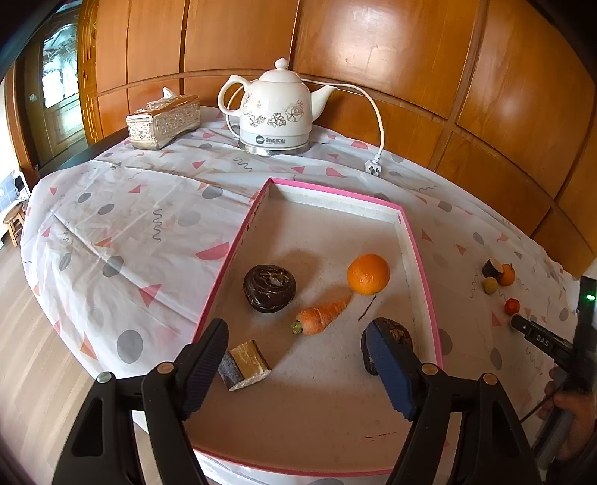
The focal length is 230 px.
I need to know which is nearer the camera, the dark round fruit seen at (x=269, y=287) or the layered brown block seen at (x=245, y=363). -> The layered brown block.
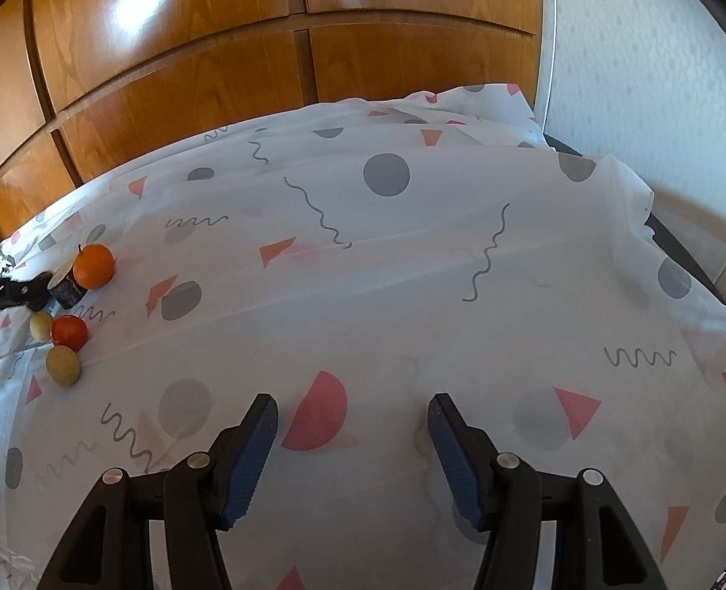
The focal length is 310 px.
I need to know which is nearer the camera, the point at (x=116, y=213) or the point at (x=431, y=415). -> The point at (x=431, y=415).
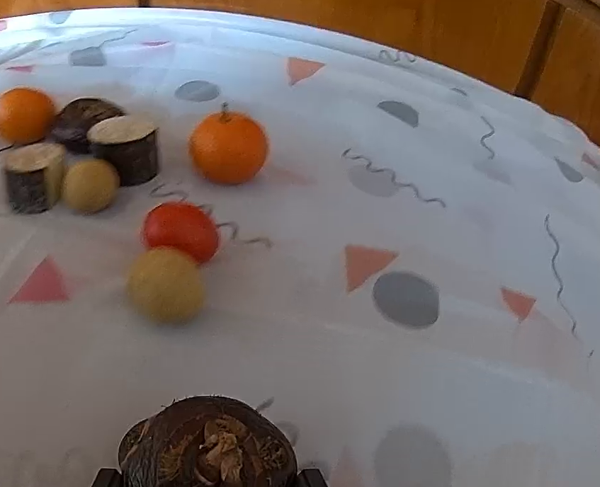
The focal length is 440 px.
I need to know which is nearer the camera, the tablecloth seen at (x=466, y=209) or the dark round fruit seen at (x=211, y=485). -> The dark round fruit.
